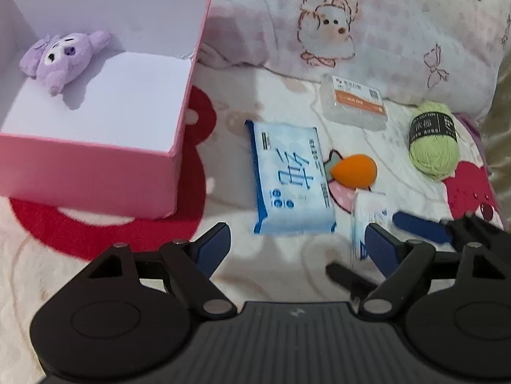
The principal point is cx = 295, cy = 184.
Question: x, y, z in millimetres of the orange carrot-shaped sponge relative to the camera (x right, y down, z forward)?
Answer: (66, 9, 287)

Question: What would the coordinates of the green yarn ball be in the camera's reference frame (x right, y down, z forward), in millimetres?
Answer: (187, -11, 334)

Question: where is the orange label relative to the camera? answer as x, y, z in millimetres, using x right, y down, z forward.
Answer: (65, -81, 334)

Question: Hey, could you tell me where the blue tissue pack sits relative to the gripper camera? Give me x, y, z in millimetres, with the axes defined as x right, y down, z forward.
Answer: (1, 36, 247)

